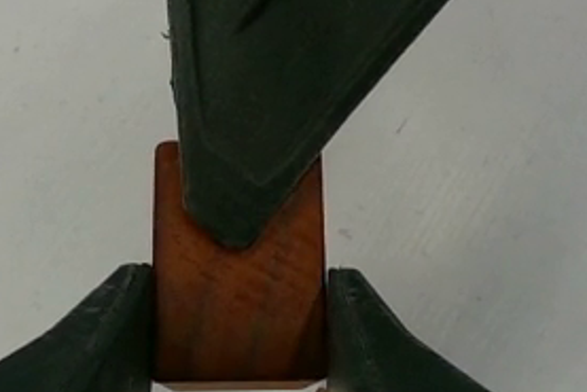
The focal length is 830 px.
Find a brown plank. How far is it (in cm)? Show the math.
Position in the image: (238, 312)
Edge pixels: (153, 265), (323, 263)
Apparent span = sqrt((323 - 153)^2 + (265 - 263)^2) = 170 px
Physical span ≈ 3.0 cm
Distance from the camera = focal length * physical span / apparent span = 830 * 3.0 / 170 = 14.6 cm
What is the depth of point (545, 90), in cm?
42.8
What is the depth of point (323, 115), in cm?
14.7
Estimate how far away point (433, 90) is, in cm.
43.6
